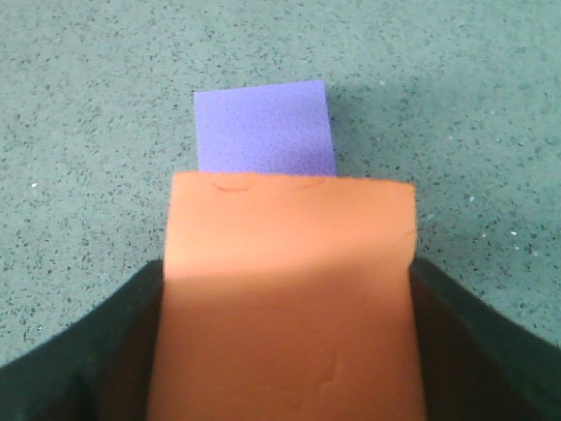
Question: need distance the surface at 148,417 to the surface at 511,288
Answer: 21.3 centimetres

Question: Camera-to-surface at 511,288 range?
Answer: 25.4 centimetres

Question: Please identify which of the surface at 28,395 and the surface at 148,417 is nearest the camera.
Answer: The surface at 28,395

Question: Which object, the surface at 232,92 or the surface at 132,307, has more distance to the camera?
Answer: The surface at 232,92

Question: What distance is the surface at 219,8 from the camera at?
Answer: 29.5 centimetres

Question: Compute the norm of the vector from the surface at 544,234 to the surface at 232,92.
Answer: 18.2 centimetres

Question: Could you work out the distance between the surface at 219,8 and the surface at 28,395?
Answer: 27.5 centimetres

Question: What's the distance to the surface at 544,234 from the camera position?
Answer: 25.7 centimetres

